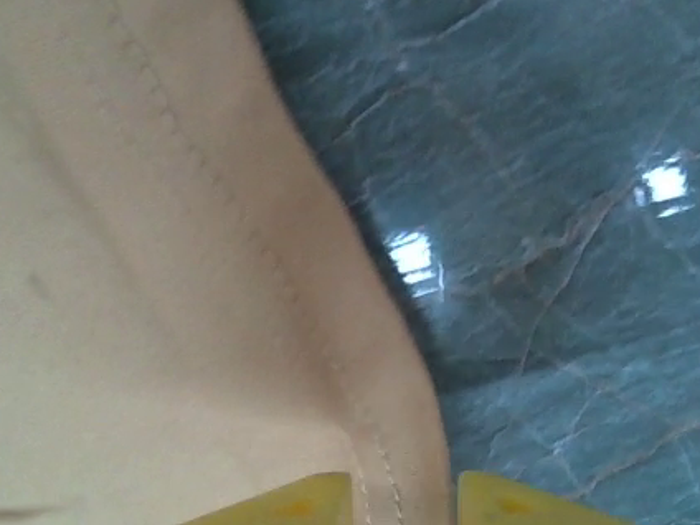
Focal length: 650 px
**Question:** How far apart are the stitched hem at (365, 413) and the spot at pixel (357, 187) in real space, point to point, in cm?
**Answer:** 3.9 cm

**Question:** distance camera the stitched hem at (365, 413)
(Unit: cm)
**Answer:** 10.3 cm

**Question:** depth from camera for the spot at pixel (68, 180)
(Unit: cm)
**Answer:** 8.6 cm

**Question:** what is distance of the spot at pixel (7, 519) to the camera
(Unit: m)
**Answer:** 0.126 m

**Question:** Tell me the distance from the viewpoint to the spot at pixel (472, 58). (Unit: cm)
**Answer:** 7.4 cm

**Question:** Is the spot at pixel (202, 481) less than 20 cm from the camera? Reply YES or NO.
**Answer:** YES

